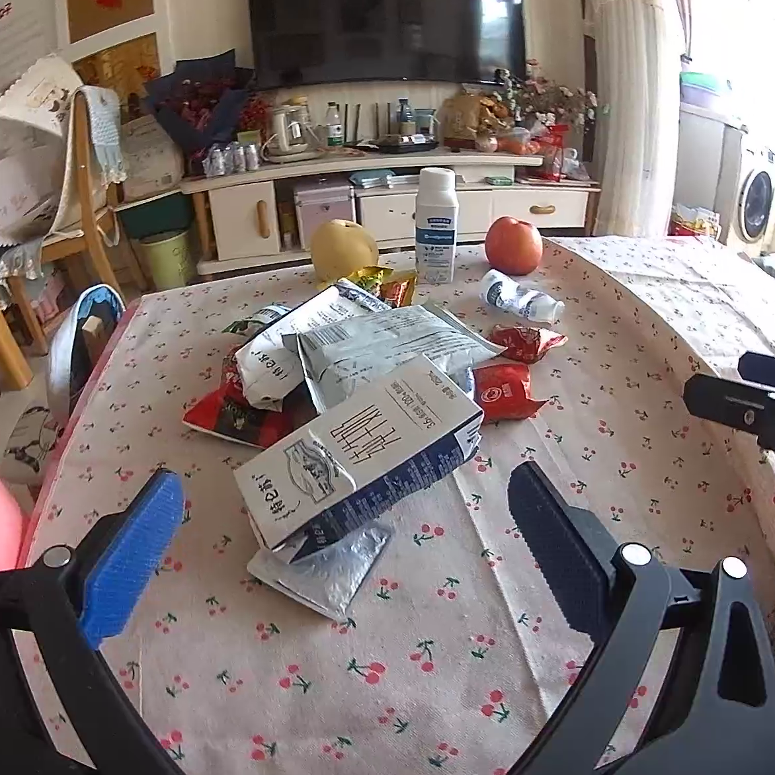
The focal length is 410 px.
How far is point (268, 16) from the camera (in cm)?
116.3
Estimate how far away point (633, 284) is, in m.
0.449
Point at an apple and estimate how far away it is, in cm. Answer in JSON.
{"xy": [514, 245], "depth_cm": 45.9}
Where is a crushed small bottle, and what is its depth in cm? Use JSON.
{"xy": [519, 297], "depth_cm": 40.0}
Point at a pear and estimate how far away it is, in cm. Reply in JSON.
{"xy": [344, 248], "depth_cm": 44.5}
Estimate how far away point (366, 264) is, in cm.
45.4
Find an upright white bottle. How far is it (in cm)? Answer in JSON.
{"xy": [435, 225], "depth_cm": 43.3}
